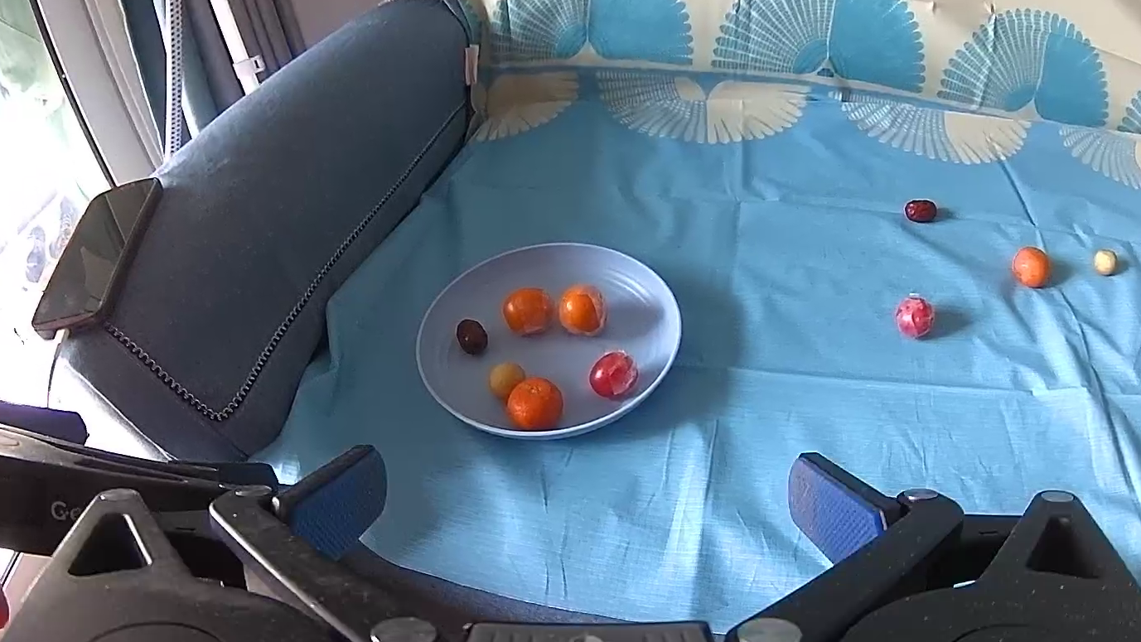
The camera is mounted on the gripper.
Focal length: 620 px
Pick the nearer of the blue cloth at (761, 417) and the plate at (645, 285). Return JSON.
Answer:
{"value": "blue cloth"}
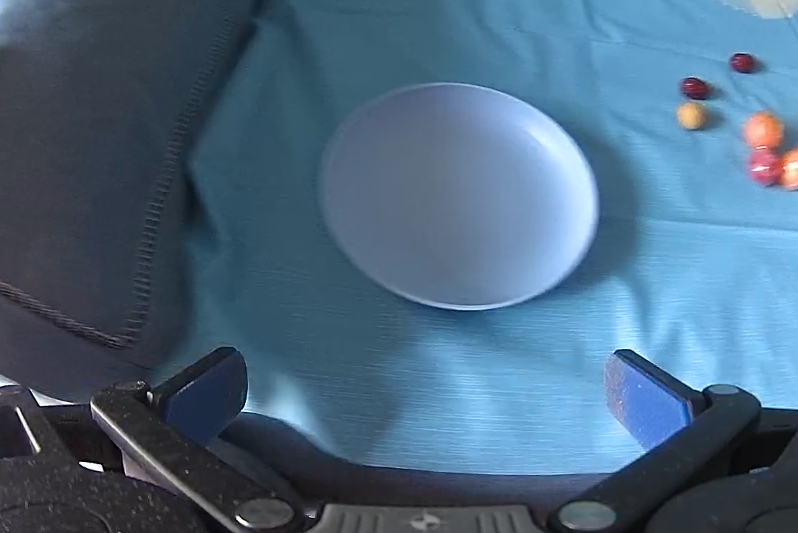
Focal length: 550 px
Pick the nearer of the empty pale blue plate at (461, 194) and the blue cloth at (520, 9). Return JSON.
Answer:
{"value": "empty pale blue plate"}
